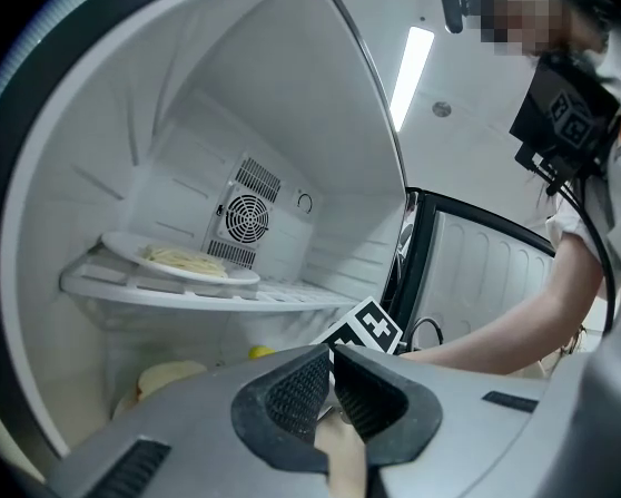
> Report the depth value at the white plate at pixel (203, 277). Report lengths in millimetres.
That's 108 mm.
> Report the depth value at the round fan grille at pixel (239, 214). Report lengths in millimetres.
That's 262 mm.
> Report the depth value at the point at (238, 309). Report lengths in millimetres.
That's 117 mm.
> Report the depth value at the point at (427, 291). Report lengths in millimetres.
That's 254 mm.
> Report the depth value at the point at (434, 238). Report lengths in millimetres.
That's 264 mm.
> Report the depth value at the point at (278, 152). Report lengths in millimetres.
That's 283 mm.
